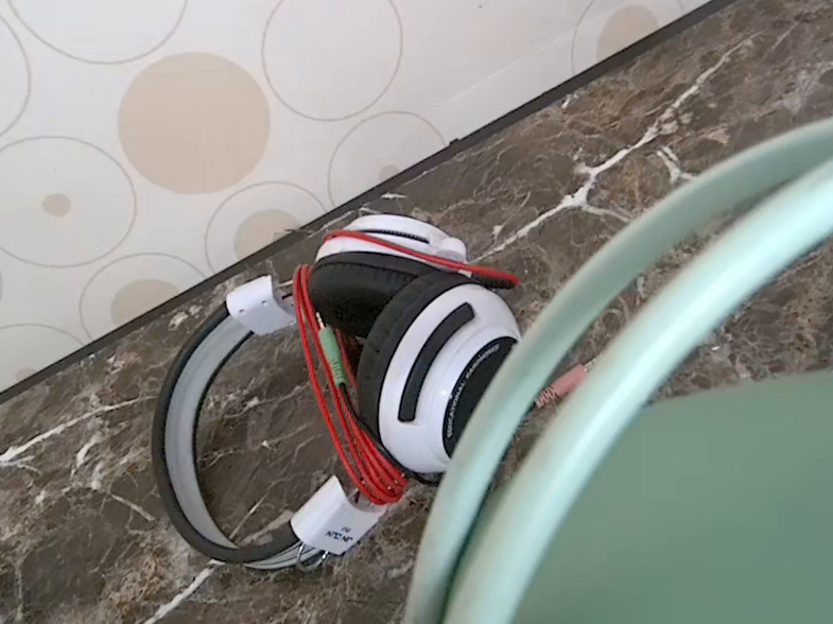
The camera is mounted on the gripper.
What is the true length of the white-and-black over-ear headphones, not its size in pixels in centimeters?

Approx. 22.2 cm.

